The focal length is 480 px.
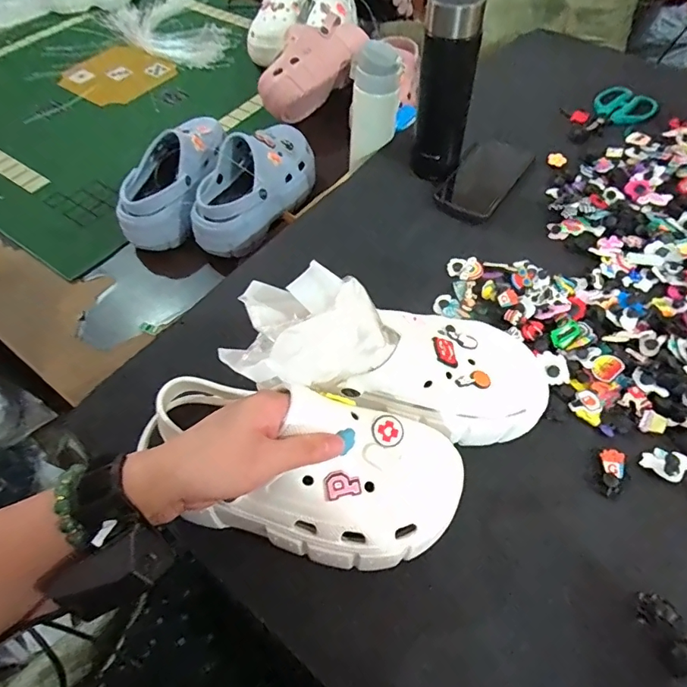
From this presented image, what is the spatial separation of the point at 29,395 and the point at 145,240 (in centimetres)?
38.4

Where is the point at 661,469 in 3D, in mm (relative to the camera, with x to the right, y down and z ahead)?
(269, 107, 402)

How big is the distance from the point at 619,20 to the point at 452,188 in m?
1.87

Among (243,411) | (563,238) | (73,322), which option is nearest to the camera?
(243,411)

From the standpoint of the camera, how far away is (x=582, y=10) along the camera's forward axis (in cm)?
181.7

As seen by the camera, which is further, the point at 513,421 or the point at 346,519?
the point at 513,421

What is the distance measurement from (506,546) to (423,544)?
76mm

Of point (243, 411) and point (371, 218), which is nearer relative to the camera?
point (243, 411)

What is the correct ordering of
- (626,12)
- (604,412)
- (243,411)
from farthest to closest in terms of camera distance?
(626,12) > (604,412) > (243,411)

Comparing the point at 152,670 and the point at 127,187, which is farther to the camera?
the point at 127,187

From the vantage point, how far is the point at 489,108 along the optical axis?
889 mm

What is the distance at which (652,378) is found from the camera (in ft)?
1.43

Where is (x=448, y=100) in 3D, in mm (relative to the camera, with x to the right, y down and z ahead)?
(124, -287, 553)

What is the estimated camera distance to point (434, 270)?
0.54 meters

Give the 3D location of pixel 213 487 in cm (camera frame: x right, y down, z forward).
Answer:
(-8.3, 9.2, 30.5)

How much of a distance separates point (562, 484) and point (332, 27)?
87.3cm

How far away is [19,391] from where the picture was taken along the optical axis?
0.85 metres

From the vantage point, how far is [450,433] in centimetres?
40.1

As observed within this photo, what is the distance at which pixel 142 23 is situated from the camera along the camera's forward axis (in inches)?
43.74

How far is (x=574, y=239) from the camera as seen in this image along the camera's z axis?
562mm

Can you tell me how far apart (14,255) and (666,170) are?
897 millimetres

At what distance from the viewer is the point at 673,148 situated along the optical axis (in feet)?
2.08

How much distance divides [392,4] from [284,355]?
49.82 inches
